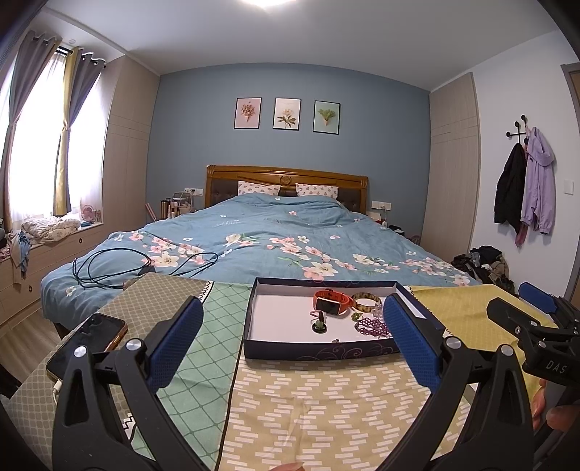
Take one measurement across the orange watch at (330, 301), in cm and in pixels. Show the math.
Real size ≈ 6.3 cm
Opposite edges: (313, 296), (348, 307)
Apparent size = √((348 − 313)² + (307 − 296)²) = 37 px
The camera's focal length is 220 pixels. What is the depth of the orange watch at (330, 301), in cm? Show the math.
Depth = focal length × real size / apparent size = 220 × 6.3 / 37 = 37.5 cm
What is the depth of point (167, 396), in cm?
15.7
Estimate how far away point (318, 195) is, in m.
2.155
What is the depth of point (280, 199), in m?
2.113
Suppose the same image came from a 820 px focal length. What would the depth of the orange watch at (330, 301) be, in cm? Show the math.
Depth = focal length × real size / apparent size = 820 × 6.3 / 37 = 139.6 cm
